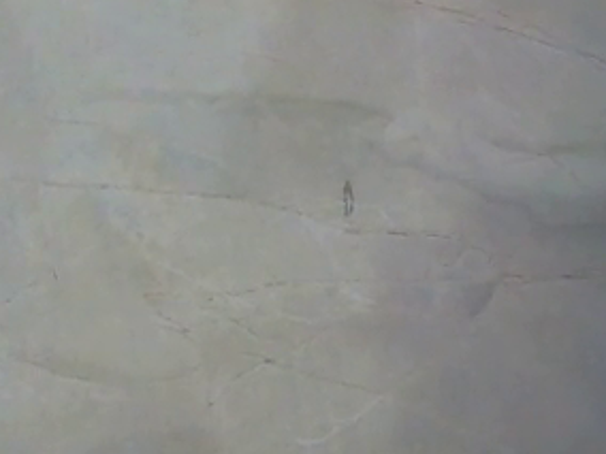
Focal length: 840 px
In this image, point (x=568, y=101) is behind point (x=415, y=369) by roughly 0.046 meters.
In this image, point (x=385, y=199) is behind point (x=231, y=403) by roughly 0.030 meters.
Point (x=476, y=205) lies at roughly 0.195 meters from the camera.
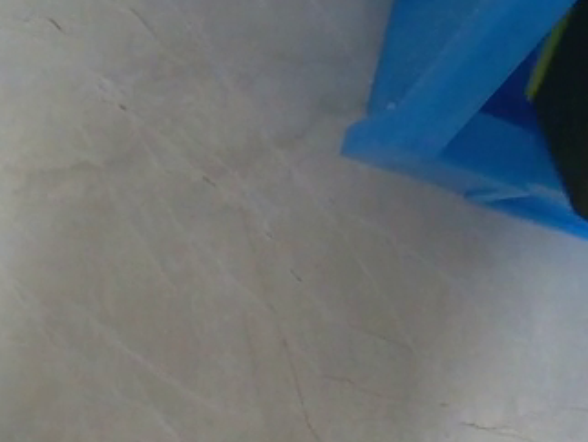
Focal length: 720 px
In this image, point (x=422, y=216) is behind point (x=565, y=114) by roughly 0.065 meters.
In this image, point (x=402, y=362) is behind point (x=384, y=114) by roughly 0.050 meters.
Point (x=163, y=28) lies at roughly 0.211 meters from the camera.
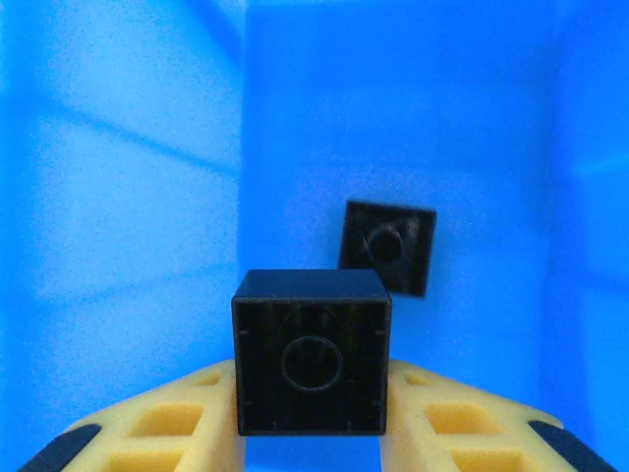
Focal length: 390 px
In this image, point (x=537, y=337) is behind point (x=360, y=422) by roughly 0.069 meters.
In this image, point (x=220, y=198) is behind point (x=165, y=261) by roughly 0.034 meters.
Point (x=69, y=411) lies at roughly 0.084 meters from the camera.
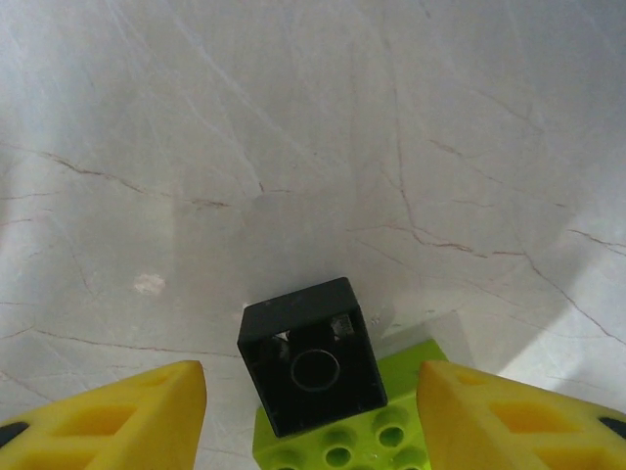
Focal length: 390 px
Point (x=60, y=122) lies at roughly 0.100 meters from the camera.
